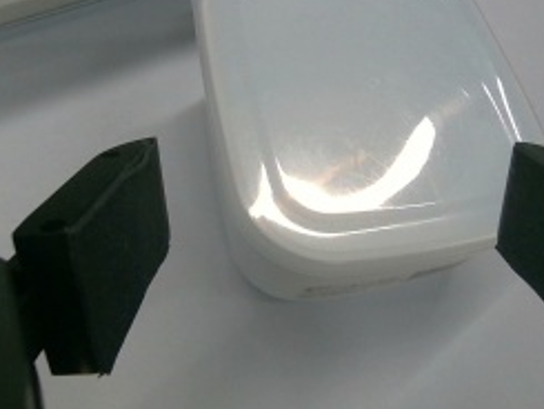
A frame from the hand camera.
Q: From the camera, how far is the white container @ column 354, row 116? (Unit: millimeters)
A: 154mm.
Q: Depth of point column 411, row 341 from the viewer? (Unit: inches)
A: 7.5in, roughly.
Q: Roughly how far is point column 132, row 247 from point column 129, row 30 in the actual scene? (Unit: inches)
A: About 7.0in apart.
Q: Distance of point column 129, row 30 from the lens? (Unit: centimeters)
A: Approximately 23.5cm.
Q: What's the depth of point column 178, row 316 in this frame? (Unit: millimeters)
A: 183mm from the camera.
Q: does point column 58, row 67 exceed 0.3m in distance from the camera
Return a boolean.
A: False
